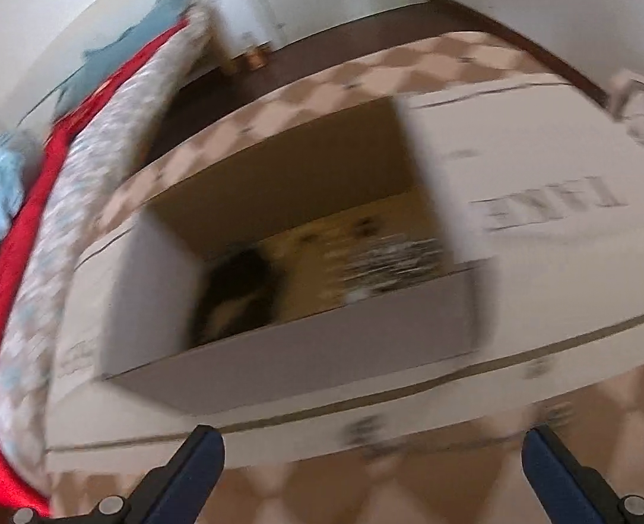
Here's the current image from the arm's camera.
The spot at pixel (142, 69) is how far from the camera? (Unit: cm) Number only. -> 94.2
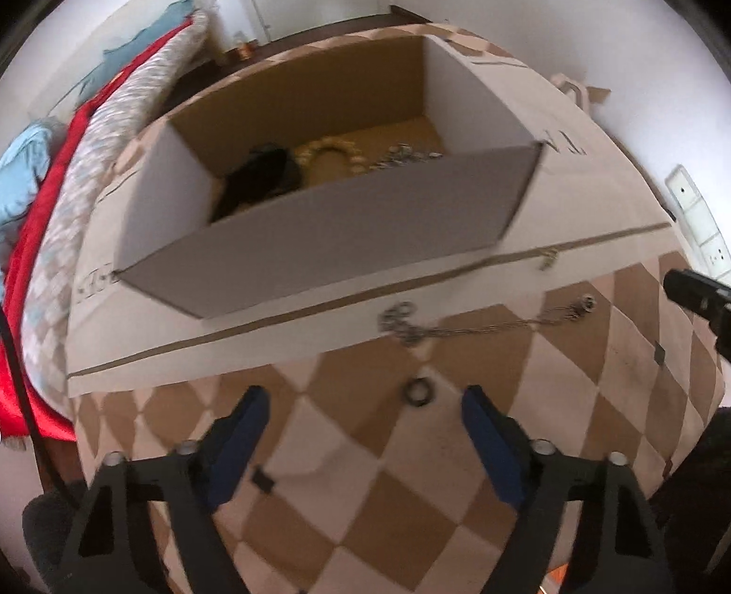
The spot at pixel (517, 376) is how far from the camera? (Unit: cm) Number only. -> 12.1
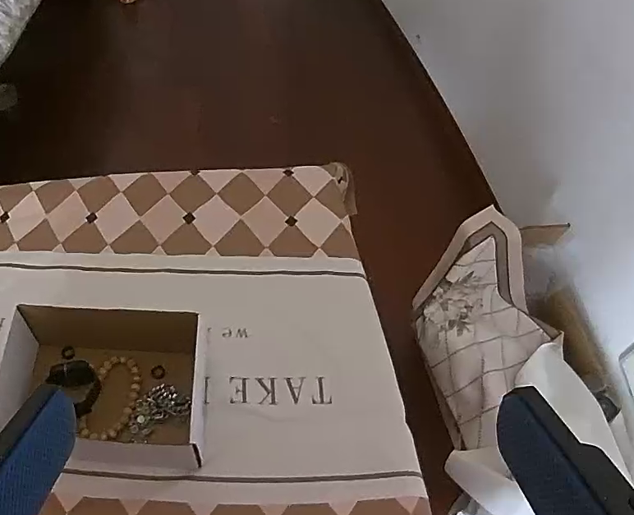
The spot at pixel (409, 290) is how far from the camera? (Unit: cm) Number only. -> 114.8
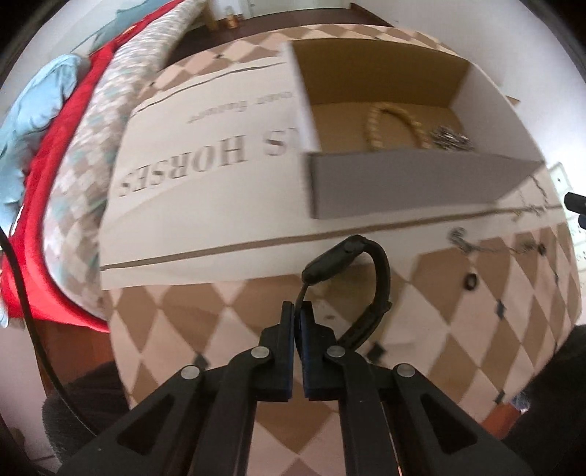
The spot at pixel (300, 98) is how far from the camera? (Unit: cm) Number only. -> 9.2
